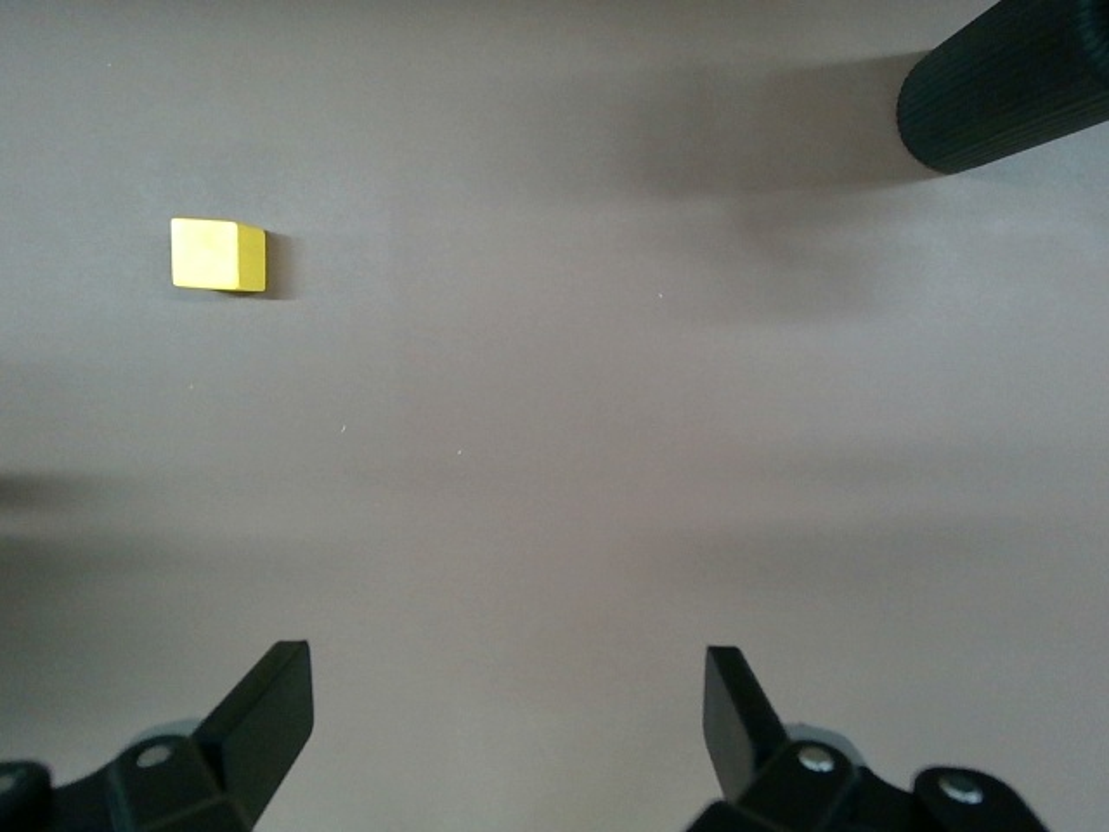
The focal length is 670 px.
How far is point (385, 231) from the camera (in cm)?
53.0
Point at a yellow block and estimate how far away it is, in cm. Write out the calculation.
Position in the image: (219, 255)
Edges: (219, 219), (219, 290)
Span in the image = 290 − 219 = 71 px
True span ≈ 5.1 cm
Distance from the camera = focal length × true span / span in the image = 670 × 5.1 / 71 = 48.1 cm
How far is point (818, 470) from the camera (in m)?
0.552
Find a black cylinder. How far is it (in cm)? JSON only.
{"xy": [1014, 84], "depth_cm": 37.1}
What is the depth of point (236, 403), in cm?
55.2
